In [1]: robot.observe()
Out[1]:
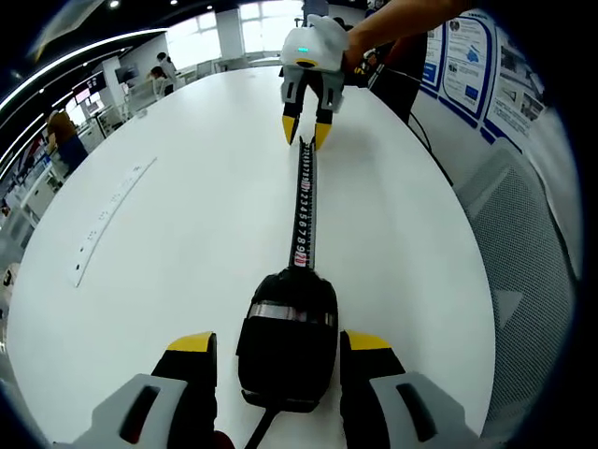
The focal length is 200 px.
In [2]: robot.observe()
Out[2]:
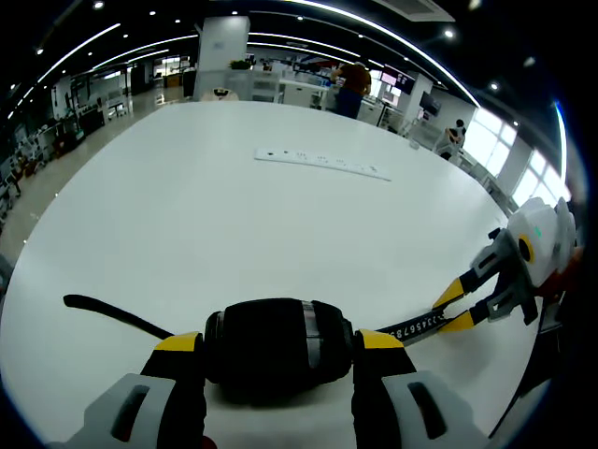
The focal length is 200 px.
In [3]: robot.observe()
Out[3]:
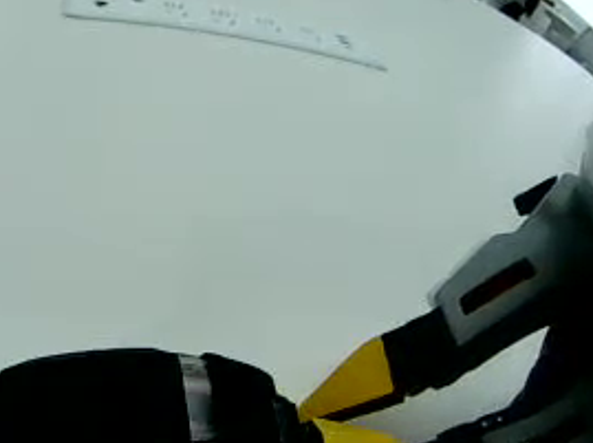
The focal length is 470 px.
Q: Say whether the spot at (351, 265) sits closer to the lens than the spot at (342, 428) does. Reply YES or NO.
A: NO.
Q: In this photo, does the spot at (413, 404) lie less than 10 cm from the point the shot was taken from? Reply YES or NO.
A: NO.
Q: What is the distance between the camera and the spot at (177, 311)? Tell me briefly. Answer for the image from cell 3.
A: About 18.2 cm from the camera.
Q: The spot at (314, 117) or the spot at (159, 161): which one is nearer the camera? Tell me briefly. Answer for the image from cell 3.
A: Should be the spot at (159, 161).
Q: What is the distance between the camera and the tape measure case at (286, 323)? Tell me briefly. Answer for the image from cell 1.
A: Roughly 7.9 cm.
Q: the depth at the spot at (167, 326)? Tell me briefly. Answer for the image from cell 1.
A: 14.8 cm from the camera.
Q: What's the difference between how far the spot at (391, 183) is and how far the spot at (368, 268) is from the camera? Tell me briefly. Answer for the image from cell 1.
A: 7.2 cm behind.
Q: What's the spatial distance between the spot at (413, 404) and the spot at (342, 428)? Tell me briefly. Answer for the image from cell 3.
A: I get 11.1 cm.
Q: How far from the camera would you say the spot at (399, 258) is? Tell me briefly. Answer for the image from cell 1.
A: Its depth is about 18.6 cm.
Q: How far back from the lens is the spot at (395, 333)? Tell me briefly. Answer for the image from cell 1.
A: Maybe 14.4 cm.
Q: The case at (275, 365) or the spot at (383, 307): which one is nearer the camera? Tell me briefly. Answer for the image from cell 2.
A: The case at (275, 365) is nearer.
